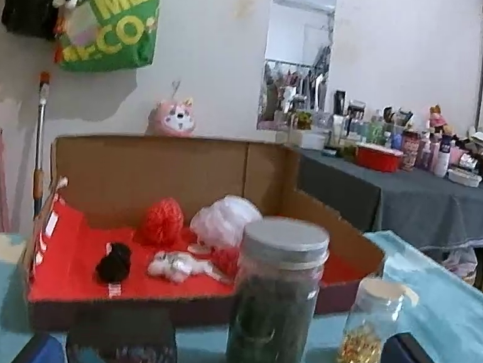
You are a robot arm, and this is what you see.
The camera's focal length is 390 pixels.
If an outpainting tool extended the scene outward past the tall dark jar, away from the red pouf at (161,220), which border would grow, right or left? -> right
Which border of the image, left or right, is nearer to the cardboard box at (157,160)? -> left
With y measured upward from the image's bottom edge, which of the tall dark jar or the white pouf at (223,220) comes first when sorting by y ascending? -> the tall dark jar
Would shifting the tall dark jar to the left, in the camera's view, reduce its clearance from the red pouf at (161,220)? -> yes
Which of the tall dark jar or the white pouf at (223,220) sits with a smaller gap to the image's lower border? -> the tall dark jar
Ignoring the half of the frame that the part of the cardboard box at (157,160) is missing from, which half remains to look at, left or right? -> left
